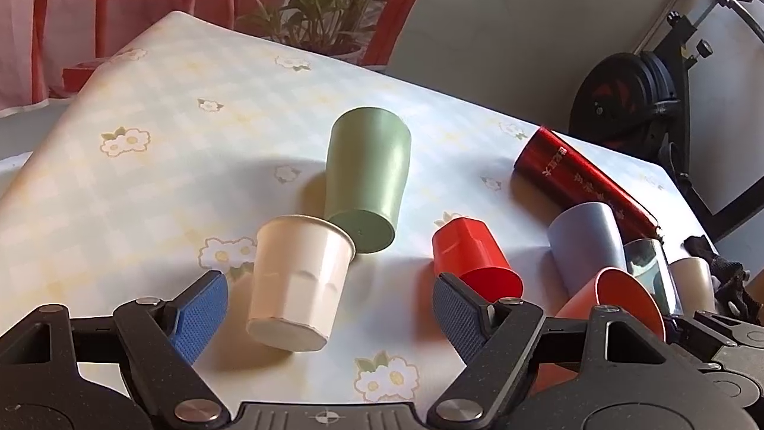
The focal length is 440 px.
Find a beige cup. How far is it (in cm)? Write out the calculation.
Pixel: (305, 254)
Endpoints: (283, 348), (311, 216)
Span in pixels = √((311 - 283)² + (348 - 216)²) = 135 px
Real span ≈ 8.0 cm
Depth = focal length × real span / span in pixels = 440 × 8.0 / 135 = 26.1 cm
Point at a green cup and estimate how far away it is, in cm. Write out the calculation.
Pixel: (371, 144)
Endpoints: (355, 248), (375, 108)
Span in pixels = √((375 - 355)² + (248 - 108)²) = 141 px
Real span ≈ 11.2 cm
Depth = focal length × real span / span in pixels = 440 × 11.2 / 141 = 35.0 cm
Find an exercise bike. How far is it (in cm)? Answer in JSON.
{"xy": [631, 104], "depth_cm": 112.2}
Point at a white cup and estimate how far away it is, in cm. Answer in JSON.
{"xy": [691, 272], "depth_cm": 33.0}
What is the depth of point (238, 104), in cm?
42.9
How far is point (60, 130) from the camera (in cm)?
33.5
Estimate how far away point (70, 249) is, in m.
0.258
